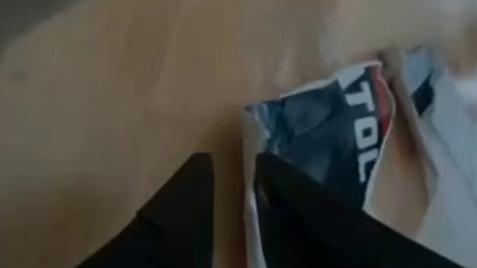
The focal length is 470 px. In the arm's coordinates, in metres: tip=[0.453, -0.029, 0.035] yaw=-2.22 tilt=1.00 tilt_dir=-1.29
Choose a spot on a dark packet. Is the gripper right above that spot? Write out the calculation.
Dark packet: pixel (330, 121)
Going straight down, the gripper lands at: (161, 189)
Offset right in the picture ≈ 0.057 m
Offset up in the picture ≈ 0.027 m
Picture right, in the arm's axes = (cos(yaw), sin(yaw)) = (cos(-2.22), sin(-2.22)) = (-0.605, -0.797)
Picture up, in the arm's axes = (-sin(yaw), cos(yaw)) = (0.797, -0.605)
Move = offset right × picture right + offset up × picture up = 0.057 × (-0.605, -0.797) + 0.027 × (0.797, -0.605) = (-0.013, -0.062) m
New position = tip + move = (0.453, -0.029) + (-0.013, -0.062) = (0.440, -0.091) m
Distance to move = √((-0.013)² + (-0.062)²) = 0.063 m
Lined up (within 0.02 m)? 0.063 ≥ 0.02, so no
